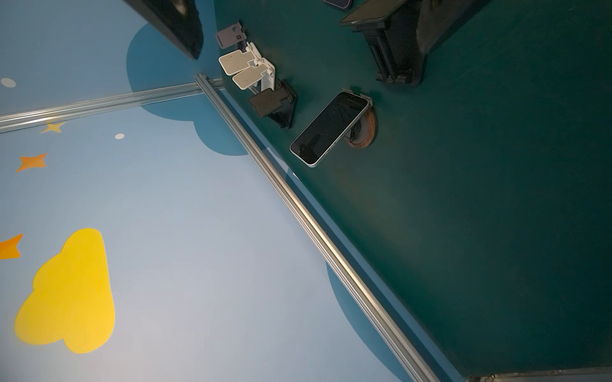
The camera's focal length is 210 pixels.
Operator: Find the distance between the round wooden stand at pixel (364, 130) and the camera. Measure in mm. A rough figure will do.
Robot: I'd say 382 mm.
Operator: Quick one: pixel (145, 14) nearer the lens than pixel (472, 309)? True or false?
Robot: True.
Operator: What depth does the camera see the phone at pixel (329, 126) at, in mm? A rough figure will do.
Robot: I'd estimate 357 mm.
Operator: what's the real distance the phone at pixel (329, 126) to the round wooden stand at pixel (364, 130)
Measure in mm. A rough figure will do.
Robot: Roughly 70 mm in a straight line.
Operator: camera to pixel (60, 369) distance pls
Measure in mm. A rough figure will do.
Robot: Its depth is about 340 mm.
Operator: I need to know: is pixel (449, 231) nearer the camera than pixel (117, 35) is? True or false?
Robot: True.
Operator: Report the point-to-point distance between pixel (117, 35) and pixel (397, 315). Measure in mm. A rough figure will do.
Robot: approx 1055 mm
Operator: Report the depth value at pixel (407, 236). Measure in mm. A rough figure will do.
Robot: Depth: 397 mm.
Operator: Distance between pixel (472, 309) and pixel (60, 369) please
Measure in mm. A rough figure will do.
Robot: Just about 664 mm.
